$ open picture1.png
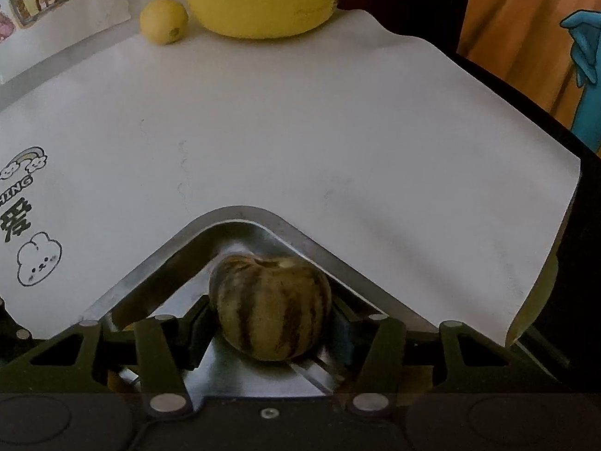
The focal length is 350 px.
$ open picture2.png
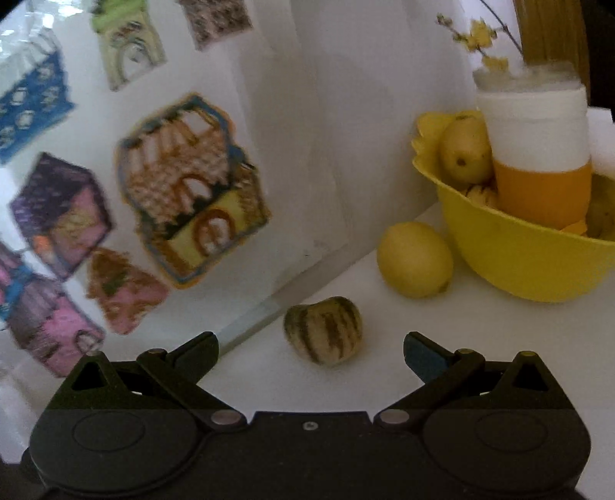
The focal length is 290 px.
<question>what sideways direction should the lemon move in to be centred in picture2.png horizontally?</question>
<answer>Left.</answer>
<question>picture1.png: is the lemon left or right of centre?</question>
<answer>Left.</answer>
